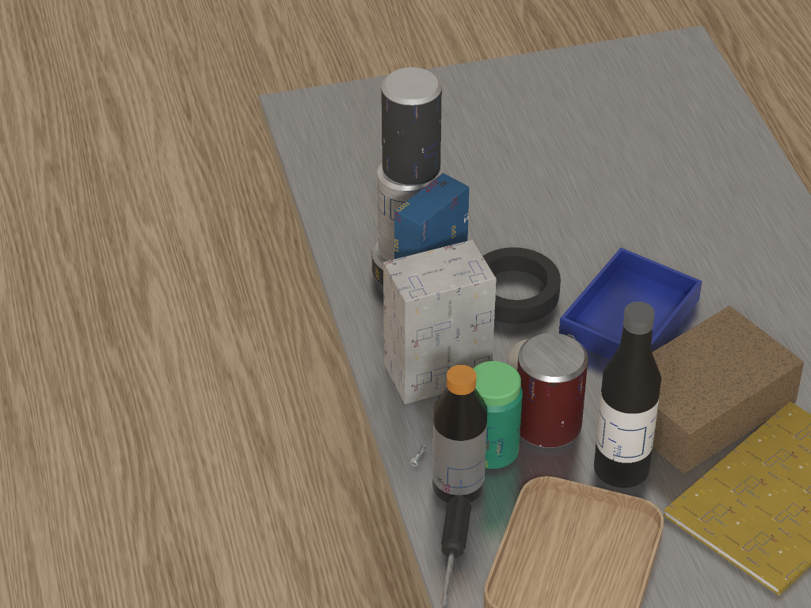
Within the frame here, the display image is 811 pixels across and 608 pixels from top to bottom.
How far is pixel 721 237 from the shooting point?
237.4 centimetres

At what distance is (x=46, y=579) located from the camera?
2.855 meters

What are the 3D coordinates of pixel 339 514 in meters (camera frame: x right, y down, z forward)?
(-0.099, 0.317, 2.945)

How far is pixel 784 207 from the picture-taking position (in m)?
2.414

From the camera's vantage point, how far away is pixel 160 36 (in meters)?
3.828

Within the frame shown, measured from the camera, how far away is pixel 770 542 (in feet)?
6.618

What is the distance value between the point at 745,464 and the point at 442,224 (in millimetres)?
419

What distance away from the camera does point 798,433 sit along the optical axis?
212.8 cm

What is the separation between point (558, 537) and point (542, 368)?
0.178 m

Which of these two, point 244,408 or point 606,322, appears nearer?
point 606,322

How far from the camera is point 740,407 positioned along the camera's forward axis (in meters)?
2.093

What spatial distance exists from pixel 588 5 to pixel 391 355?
1.888 m

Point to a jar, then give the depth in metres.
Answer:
(500, 411), 2.035 metres

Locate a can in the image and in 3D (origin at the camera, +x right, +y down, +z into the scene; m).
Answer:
(552, 389), at (0.154, 0.089, 2.056)

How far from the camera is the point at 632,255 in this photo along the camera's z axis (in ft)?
7.572

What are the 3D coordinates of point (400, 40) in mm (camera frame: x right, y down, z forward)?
(-10, -513, 3819)

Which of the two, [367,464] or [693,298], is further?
[367,464]

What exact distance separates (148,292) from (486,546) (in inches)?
55.15

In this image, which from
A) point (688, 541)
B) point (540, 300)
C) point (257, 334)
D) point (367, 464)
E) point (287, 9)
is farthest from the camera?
point (287, 9)
